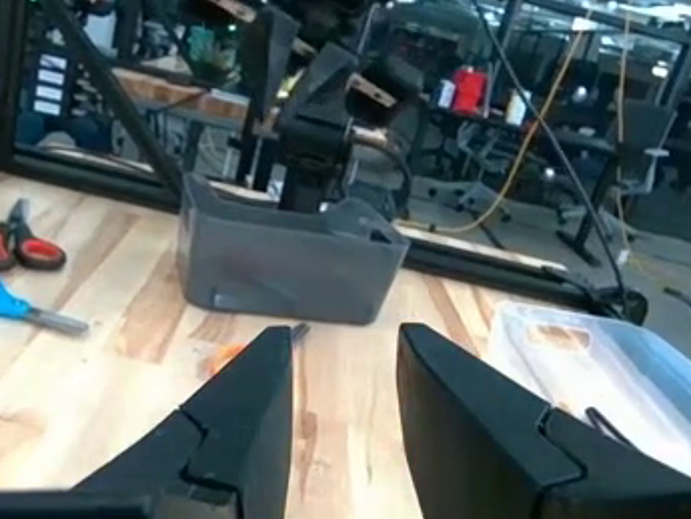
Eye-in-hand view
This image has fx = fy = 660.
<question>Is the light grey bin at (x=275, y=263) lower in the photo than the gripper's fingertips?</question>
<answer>No.</answer>
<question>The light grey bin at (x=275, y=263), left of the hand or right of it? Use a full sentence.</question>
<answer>To line up with the light grey bin at (x=275, y=263), the gripper must shift left.</answer>
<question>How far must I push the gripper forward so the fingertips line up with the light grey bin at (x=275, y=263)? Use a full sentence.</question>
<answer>Looking down the gripper's axis, the fingertips are behind the light grey bin at (x=275, y=263) by 413 mm.</answer>
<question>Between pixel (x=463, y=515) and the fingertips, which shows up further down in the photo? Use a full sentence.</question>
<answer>In the photo, pixel (x=463, y=515) appears further down.</answer>
